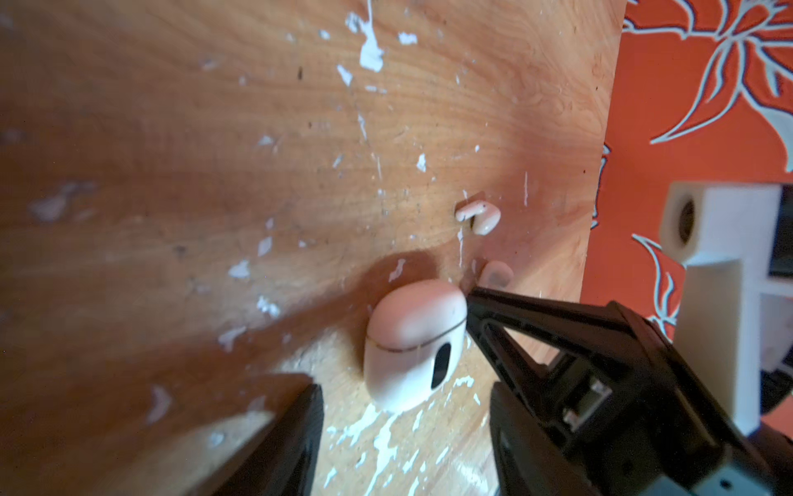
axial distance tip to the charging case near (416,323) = 1.4 centimeters
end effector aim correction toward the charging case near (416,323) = 0.6 centimeters to the right, 1.8 centimeters up
